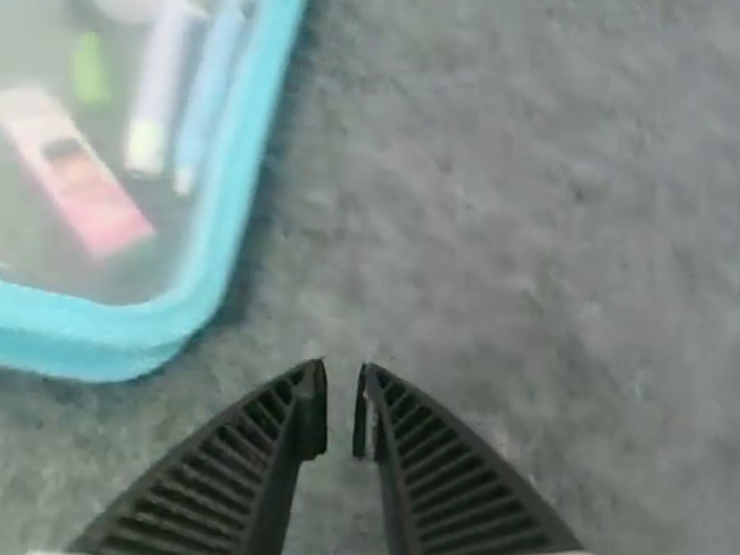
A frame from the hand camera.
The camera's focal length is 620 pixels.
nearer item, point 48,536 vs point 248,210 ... point 48,536
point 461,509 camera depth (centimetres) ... 9.0
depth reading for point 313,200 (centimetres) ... 19.5
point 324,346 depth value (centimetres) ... 17.6
